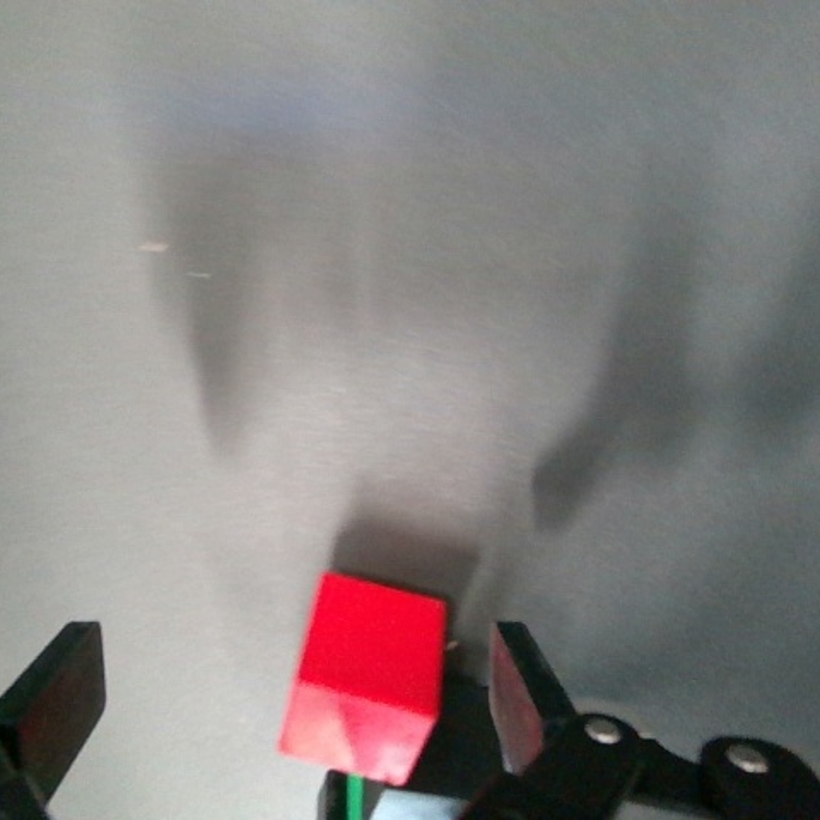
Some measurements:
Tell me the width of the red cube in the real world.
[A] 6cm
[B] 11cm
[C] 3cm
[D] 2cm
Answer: C
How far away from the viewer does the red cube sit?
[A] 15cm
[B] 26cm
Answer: A
